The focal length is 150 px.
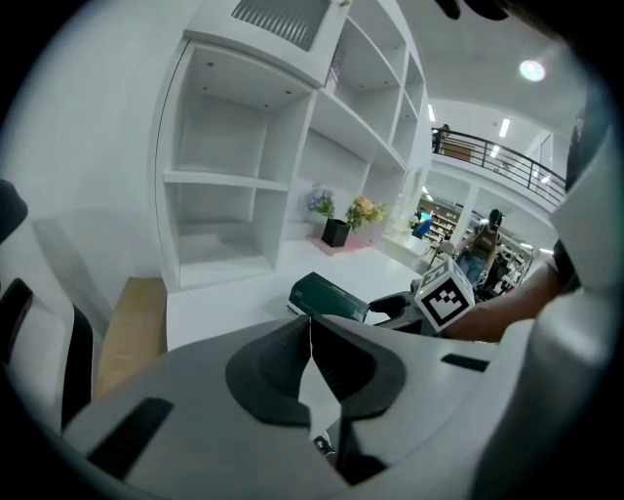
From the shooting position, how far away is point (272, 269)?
0.440 m

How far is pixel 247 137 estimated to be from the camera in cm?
39.7

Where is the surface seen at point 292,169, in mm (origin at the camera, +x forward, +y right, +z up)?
(323, -45, 185)

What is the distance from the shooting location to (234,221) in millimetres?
517

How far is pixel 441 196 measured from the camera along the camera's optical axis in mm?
3322

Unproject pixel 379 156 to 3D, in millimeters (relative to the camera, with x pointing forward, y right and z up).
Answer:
(634, 347, 457)

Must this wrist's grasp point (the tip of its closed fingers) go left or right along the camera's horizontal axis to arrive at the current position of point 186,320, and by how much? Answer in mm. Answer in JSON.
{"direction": "left", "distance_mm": 251}

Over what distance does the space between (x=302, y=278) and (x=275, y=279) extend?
0.403ft

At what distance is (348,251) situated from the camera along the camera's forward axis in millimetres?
723

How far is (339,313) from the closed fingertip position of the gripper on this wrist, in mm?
177

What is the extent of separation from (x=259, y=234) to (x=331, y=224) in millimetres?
349

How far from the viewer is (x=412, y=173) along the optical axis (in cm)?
132.6

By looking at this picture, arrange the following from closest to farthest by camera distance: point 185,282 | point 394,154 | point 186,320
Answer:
point 186,320, point 185,282, point 394,154

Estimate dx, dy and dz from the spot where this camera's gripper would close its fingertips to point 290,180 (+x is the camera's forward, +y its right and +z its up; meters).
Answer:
(0.223, -0.058, 0.215)

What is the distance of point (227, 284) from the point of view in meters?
0.338

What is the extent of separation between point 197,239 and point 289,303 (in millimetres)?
400

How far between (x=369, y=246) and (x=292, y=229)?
50.3cm

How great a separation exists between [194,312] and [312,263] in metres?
0.405

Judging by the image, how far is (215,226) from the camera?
1.563 feet

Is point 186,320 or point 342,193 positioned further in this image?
point 342,193

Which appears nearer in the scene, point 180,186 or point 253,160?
point 180,186

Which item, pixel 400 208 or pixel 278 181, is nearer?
pixel 278 181

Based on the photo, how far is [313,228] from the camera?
30.66 inches

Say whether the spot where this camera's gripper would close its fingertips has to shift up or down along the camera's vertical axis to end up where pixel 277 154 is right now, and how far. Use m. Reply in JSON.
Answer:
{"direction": "up", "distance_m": 0.314}

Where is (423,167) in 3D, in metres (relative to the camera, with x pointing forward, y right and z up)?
(1.479, 1.448, 1.026)

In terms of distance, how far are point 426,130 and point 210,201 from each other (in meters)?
2.247

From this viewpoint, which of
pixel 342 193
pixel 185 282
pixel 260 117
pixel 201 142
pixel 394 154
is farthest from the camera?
pixel 342 193
